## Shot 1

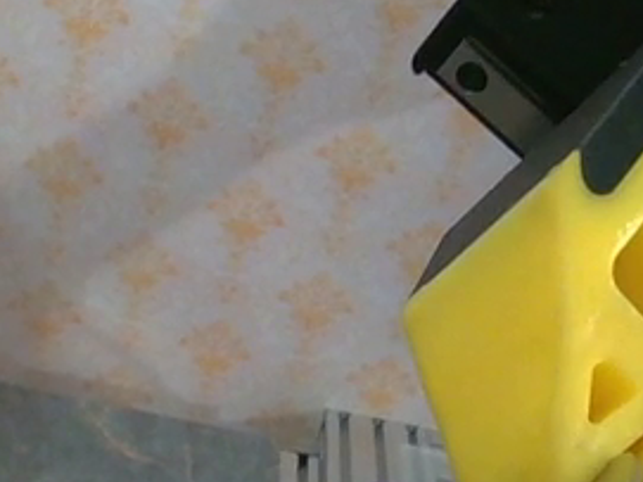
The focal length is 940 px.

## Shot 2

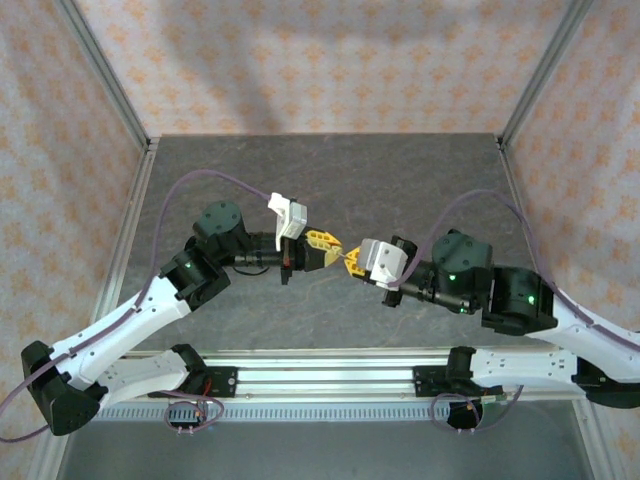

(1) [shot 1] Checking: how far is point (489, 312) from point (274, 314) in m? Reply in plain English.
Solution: The distance of point (489, 312) from point (274, 314) is about 0.65 m.
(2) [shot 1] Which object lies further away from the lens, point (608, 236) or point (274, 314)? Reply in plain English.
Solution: In terms of distance to the camera, between point (608, 236) and point (274, 314) the larger belongs to point (274, 314).
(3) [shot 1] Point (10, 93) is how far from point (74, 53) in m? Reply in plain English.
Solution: From point (74, 53) to point (10, 93) it is 0.06 m.
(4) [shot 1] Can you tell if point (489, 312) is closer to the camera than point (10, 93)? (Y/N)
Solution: Y
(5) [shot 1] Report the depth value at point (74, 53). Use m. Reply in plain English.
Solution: The distance from the camera to point (74, 53) comes out to 0.67 m.
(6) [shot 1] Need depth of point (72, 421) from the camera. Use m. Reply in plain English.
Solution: Seen from the camera, point (72, 421) lies at a depth of 0.69 m.
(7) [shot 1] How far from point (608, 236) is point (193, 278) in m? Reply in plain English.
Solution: The estimated distance from point (608, 236) to point (193, 278) is 0.66 m.
